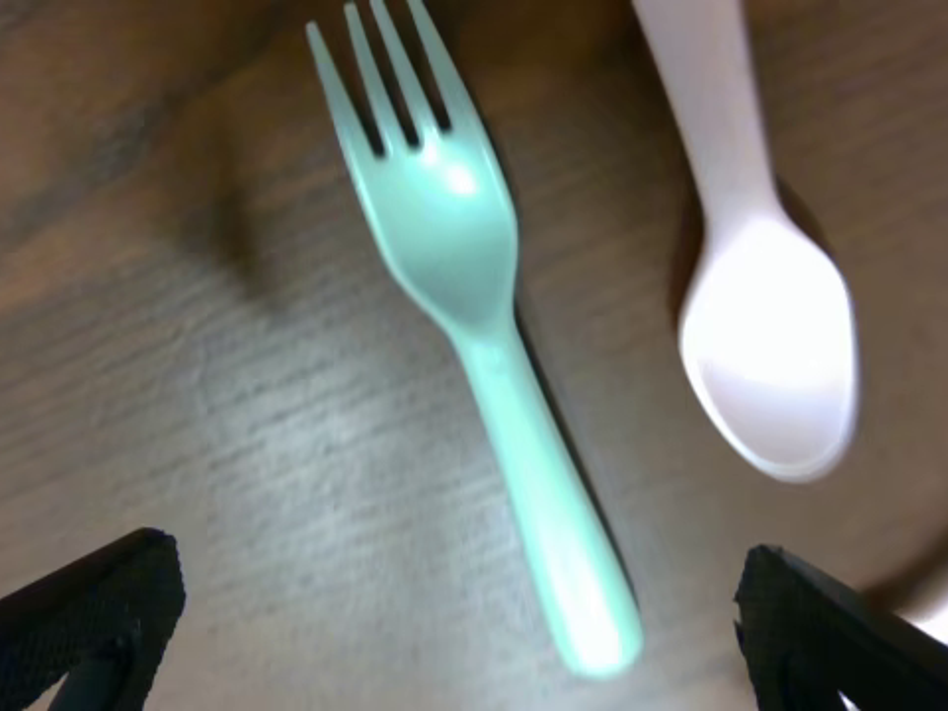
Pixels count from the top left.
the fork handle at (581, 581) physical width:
0.6 inches
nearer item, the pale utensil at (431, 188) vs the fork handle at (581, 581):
the pale utensil
